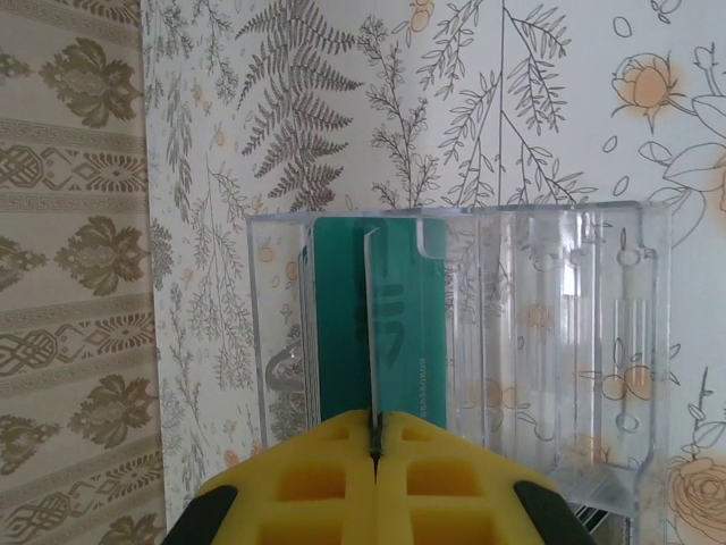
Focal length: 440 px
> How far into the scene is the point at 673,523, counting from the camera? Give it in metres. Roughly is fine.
0.16 metres
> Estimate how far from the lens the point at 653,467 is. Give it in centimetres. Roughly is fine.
16 centimetres
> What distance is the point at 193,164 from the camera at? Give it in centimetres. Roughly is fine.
32 centimetres
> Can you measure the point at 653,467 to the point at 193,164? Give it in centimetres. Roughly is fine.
32 centimetres
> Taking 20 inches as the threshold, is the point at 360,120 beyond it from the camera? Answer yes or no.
no
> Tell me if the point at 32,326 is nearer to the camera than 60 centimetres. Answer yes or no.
yes
